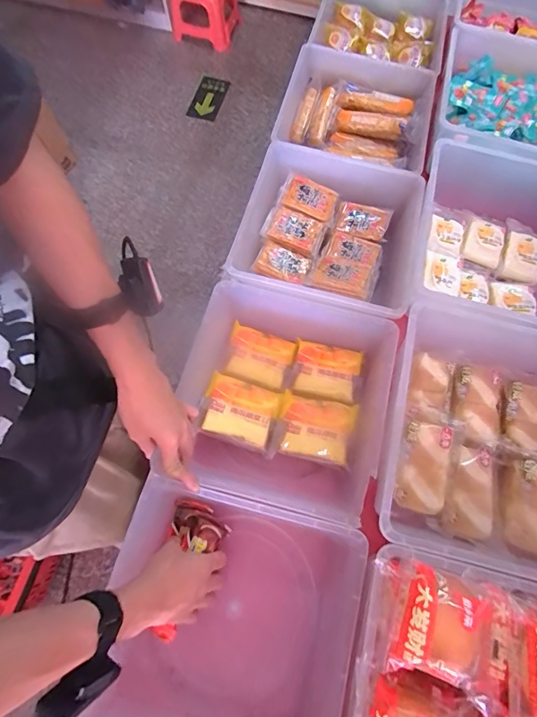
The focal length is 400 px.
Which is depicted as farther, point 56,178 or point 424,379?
point 424,379

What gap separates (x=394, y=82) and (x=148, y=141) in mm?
1321

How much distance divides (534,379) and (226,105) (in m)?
1.819

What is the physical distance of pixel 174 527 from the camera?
24.89 inches

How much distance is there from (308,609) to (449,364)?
1.390 ft

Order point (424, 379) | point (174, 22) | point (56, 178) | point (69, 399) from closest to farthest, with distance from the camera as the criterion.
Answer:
1. point (56, 178)
2. point (69, 399)
3. point (424, 379)
4. point (174, 22)

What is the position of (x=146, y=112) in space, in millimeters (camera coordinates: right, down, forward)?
(-568, -1153, 1795)

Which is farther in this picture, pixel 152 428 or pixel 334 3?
pixel 334 3

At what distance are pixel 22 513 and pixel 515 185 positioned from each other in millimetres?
836

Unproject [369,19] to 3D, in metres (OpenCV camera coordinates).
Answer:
(0.255, -0.857, 0.905)

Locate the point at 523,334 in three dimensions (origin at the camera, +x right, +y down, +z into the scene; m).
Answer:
(0.351, -0.034, 0.518)

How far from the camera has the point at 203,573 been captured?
554 millimetres

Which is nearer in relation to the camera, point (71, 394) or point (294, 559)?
point (71, 394)

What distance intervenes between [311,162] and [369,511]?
60.5 cm

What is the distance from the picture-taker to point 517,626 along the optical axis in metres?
0.365

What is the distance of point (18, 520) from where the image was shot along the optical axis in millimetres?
432

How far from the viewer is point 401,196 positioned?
0.706 meters

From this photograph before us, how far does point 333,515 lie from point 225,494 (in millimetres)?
146

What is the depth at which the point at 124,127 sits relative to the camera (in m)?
1.775

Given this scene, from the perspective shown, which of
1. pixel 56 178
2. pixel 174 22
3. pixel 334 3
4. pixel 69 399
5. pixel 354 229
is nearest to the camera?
pixel 56 178

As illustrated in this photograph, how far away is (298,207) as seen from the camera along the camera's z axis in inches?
28.75

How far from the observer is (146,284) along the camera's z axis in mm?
481

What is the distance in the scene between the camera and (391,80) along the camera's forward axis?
0.782 meters
